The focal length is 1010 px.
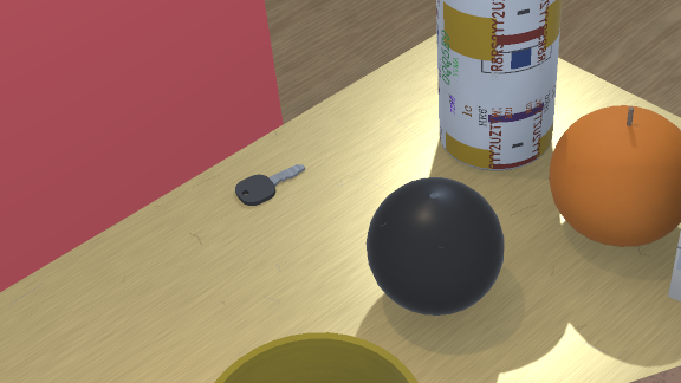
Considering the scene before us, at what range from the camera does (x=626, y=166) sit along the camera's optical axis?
480 mm

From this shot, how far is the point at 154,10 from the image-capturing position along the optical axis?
2.813ft

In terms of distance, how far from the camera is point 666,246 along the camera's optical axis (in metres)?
0.52

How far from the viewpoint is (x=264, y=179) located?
0.58 metres

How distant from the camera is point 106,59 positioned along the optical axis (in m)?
0.85

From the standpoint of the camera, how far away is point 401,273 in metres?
0.46

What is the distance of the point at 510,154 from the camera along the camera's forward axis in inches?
22.14

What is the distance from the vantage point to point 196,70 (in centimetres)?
92.3

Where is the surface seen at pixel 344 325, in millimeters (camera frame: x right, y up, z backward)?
(2, -66, -501)

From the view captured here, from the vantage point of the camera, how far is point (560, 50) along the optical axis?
172.0 cm
